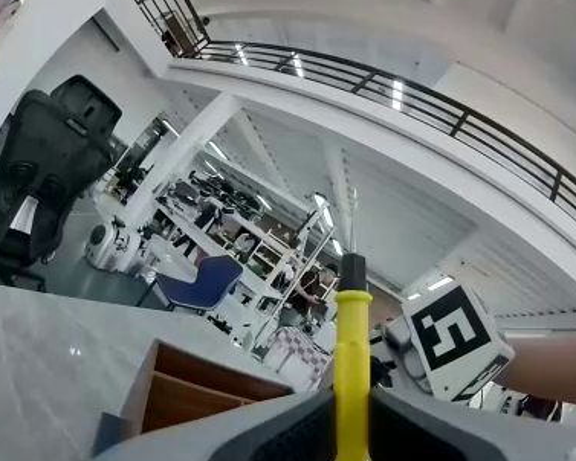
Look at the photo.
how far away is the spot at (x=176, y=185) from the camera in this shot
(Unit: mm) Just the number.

3050

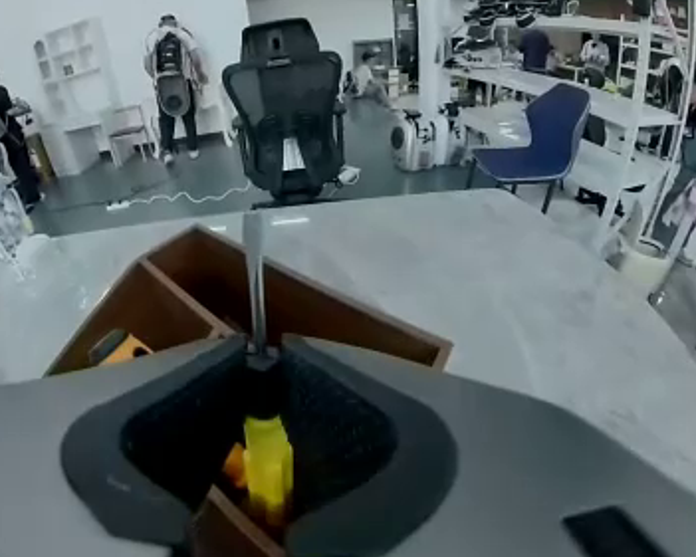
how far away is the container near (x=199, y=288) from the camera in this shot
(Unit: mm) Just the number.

242

